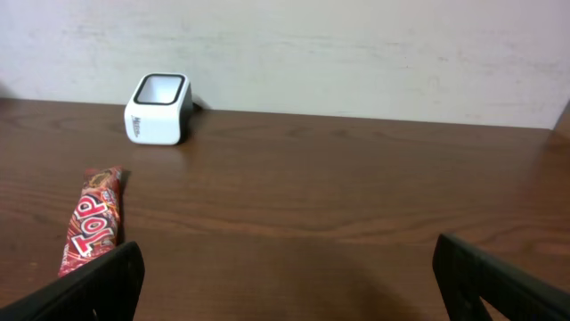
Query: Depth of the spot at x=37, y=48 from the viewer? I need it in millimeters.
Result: 564 mm
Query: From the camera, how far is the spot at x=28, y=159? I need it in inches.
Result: 16.8 in
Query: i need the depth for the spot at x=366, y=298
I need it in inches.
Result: 10.2 in
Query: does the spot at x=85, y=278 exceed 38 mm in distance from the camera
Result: yep
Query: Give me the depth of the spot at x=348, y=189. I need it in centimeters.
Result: 39.6 cm
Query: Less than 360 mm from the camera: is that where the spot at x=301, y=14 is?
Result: nope
